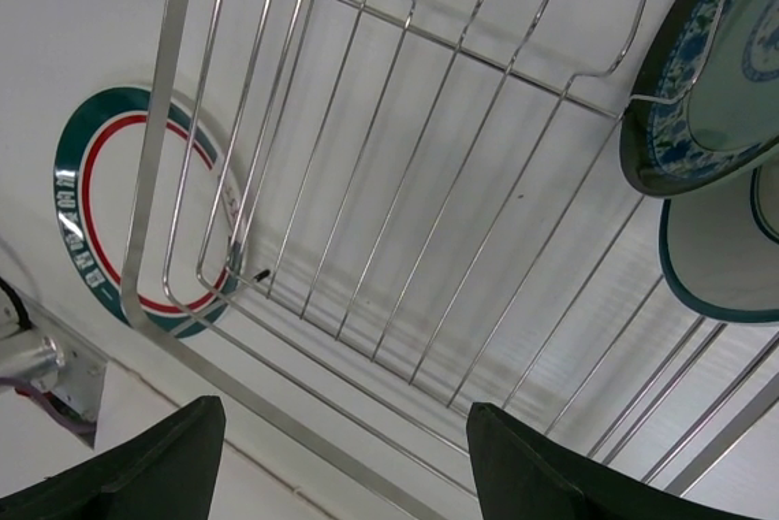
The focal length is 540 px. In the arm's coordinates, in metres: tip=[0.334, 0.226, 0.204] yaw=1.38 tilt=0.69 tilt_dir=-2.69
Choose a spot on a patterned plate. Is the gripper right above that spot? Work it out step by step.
Patterned plate: pixel (679, 147)
Where the gripper would land: (499, 267)
Offset right in the image ~ 0.082 m
Offset up in the image ~ 0.070 m
Image right, in the arm's axes = (cos(yaw), sin(yaw)) = (cos(1.38), sin(1.38)) = (0.190, 0.982)
Image up, in the arm's axes = (-sin(yaw), cos(yaw)) = (-0.982, 0.190)
Move = offset right * image right + offset up * image up = 0.082 * (0.190, 0.982) + 0.070 * (-0.982, 0.190) = (-0.053, 0.094) m
New position = tip + move = (0.334, 0.226) + (-0.053, 0.094) = (0.281, 0.320) m
Distance to move = sqrt((-0.053)**2 + 0.094**2) = 0.108 m
Lined up (within 0.02 m)? 0.108 >= 0.02, so no
